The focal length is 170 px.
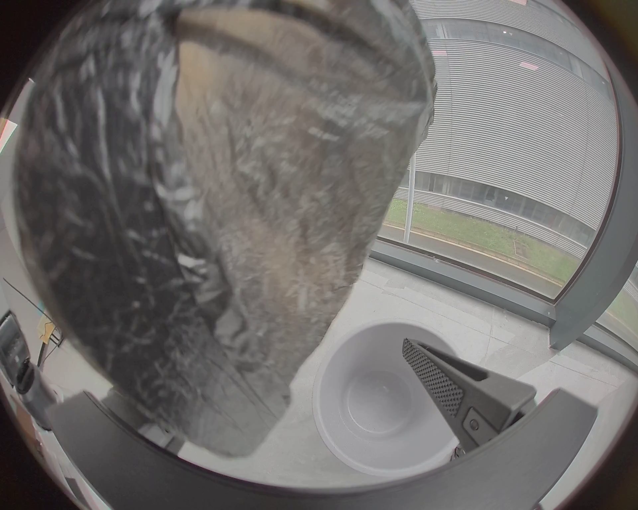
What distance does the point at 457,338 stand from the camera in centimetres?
36.9

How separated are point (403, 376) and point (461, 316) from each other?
10.69 inches

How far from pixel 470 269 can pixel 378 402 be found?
499 millimetres

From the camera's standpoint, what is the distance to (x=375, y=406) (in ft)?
1.03

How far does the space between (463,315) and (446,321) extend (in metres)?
0.06

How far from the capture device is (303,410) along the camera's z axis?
346 mm

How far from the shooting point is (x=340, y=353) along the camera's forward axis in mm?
257

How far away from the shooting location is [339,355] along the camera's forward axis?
25.8 centimetres

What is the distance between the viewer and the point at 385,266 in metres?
0.62

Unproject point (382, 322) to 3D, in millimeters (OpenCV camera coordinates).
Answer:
(103, 108, 257)

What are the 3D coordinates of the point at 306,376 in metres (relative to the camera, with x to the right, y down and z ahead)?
(-0.034, 0.333, 0.415)

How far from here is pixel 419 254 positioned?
573 millimetres

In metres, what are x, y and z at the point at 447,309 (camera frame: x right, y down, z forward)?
(0.396, 0.163, 0.438)

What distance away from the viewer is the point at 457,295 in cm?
45.8

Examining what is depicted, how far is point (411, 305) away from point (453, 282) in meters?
0.17

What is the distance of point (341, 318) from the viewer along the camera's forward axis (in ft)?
1.72

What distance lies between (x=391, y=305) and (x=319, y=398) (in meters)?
0.39
